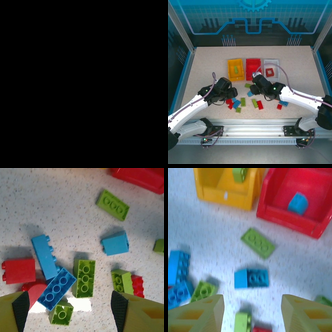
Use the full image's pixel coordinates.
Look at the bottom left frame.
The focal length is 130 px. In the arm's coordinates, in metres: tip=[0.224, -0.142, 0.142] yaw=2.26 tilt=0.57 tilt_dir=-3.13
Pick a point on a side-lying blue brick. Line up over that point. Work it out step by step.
Side-lying blue brick: at (44, 256)
Going straight down, the gripper lands at: (44, 271)
Gap right in the picture ≈ 0.002 m
Gap up in the picture ≈ 0.021 m
Picture right, in the arm's axes = (cos(yaw), sin(yaw)) = (cos(2.26), sin(2.26)) = (-0.636, 0.772)
Picture up, in the arm's axes = (-sin(yaw), cos(yaw)) = (-0.772, -0.636)
Move = gap right × picture right + gap up × picture up = 0.002 × (-0.636, 0.772) + 0.021 × (-0.772, -0.636) = (-0.017, -0.012) m
Target = tip + move = (0.224, -0.142) + (-0.017, -0.012) = (0.207, -0.154) m
Length of the move = √((-0.017)² + (-0.012)²) = 0.021 m
Lined up before moving (within 0.02 m)? 0.021 ≥ 0.02, so no
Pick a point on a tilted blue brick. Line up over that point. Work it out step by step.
Tilted blue brick: at (56, 289)
Going straight down, the gripper lands at: (44, 271)
Gap right in the picture ≈ 0.022 m
Gap up in the picture ≈ -0.033 m
Picture right, in the arm's axes = (cos(yaw), sin(yaw)) = (cos(2.26), sin(2.26)) = (-0.636, 0.772)
Picture up, in the arm's axes = (-sin(yaw), cos(yaw)) = (-0.772, -0.636)
Move = gap right × picture right + gap up × picture up = 0.022 × (-0.636, 0.772) + (-0.033) × (-0.772, -0.636) = (0.011, 0.038) m
Target = tip + move = (0.224, -0.142) + (0.011, 0.038) = (0.235, -0.104) m
Length of the move = √(0.011² + 0.038²) = 0.040 m
Lined up before moving (within 0.02 m)? 0.040 ≥ 0.02, so no
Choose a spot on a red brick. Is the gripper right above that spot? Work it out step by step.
Red brick: at (20, 270)
Going straight down, the gripper lands at: (44, 271)
Gap right in the picture ≈ -0.032 m
Gap up in the picture ≈ 0.003 m
Picture right, in the arm's axes = (cos(yaw), sin(yaw)) = (cos(2.26), sin(2.26)) = (-0.636, 0.772)
Picture up, in the arm's axes = (-sin(yaw), cos(yaw)) = (-0.772, -0.636)
Move = gap right × picture right + gap up × picture up = -0.032 × (-0.636, 0.772) + 0.003 × (-0.772, -0.636) = (0.018, -0.027) m
Target = tip + move = (0.224, -0.142) + (0.018, -0.027) = (0.242, -0.169) m
Length of the move = √(0.018² + (-0.027)²) = 0.032 m
Lined up (within 0.02 m)? 0.032 ≥ 0.02, so no
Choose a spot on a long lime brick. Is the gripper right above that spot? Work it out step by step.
Long lime brick: at (84, 278)
Going straight down, the gripper lands at: (44, 271)
Gap right in the picture ≈ 0.072 m
Gap up in the picture ≈ -0.019 m
Picture right, in the arm's axes = (cos(yaw), sin(yaw)) = (cos(2.26), sin(2.26)) = (-0.636, 0.772)
Picture up, in the arm's axes = (-sin(yaw), cos(yaw)) = (-0.772, -0.636)
Move = gap right × picture right + gap up × picture up = 0.072 × (-0.636, 0.772) + (-0.019) × (-0.772, -0.636) = (-0.031, 0.068) m
Target = tip + move = (0.224, -0.142) + (-0.031, 0.068) = (0.193, -0.074) m
Length of the move = √((-0.031)² + 0.068²) = 0.075 m
Lined up (within 0.02 m)? 0.075 ≥ 0.02, so no
